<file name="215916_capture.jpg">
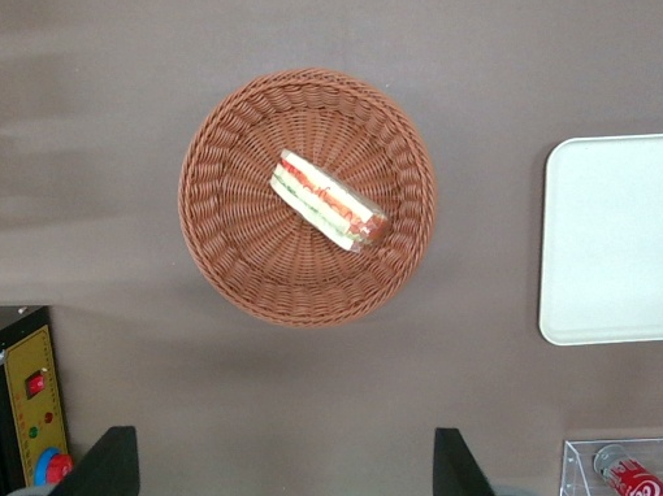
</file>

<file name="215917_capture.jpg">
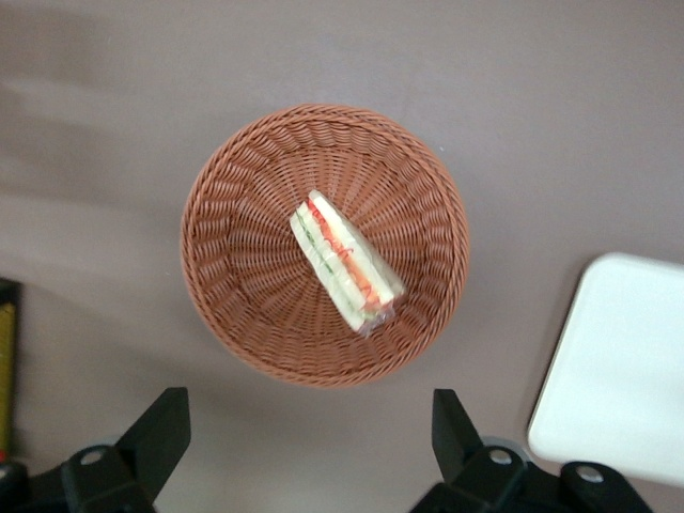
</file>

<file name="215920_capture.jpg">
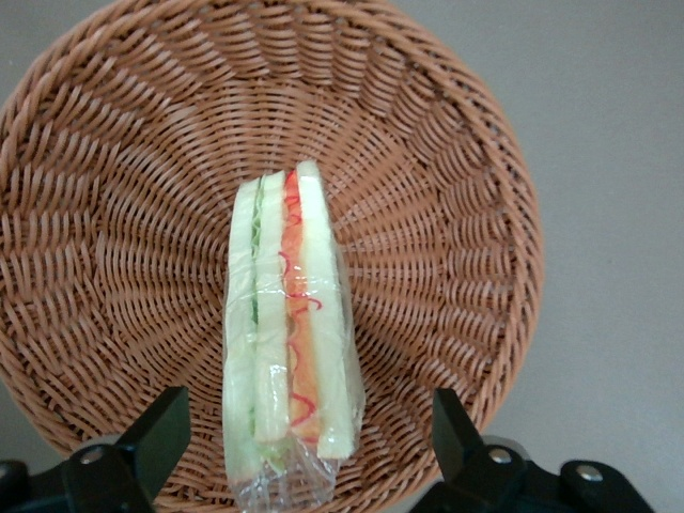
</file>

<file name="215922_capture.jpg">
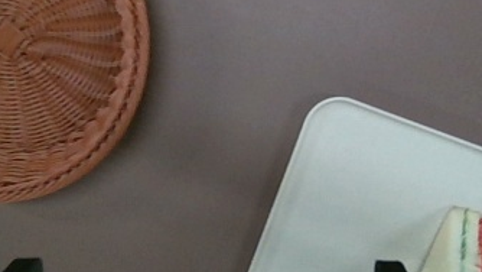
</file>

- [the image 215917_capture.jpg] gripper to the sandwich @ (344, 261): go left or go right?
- The sandwich @ (344, 261)? right.
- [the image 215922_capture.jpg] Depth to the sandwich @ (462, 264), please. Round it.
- Roughly 50 centimetres.
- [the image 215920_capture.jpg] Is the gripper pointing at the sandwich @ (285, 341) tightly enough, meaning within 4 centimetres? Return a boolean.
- true
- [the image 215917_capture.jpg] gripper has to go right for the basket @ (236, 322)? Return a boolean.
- false
